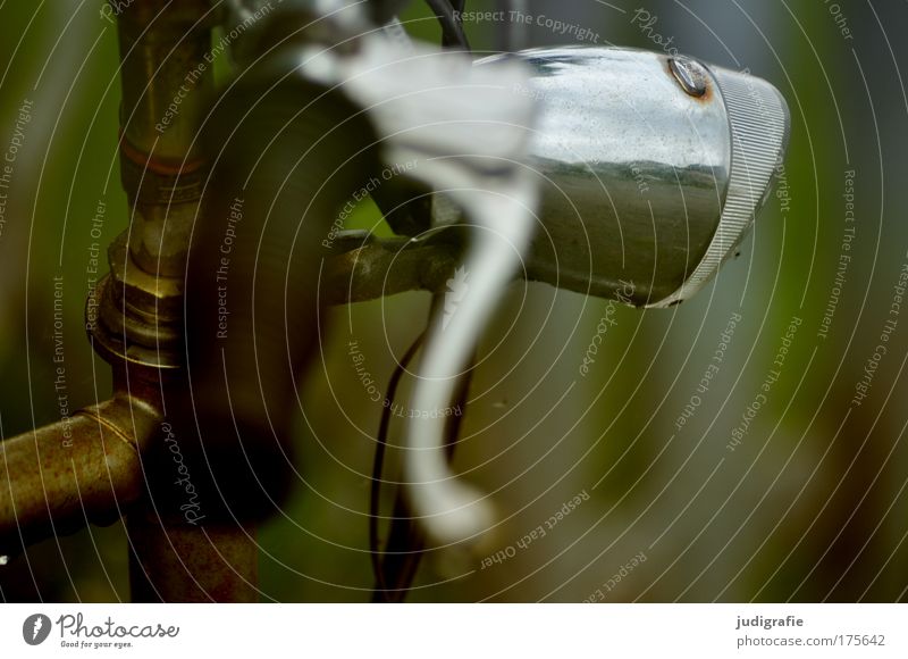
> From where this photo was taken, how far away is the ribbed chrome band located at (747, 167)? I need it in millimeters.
410
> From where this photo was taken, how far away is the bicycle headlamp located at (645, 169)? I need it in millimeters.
404
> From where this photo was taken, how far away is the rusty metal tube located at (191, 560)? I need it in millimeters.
452
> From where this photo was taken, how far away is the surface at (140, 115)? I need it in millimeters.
412
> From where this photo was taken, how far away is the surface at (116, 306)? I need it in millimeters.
423
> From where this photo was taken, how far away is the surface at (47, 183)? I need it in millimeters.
467
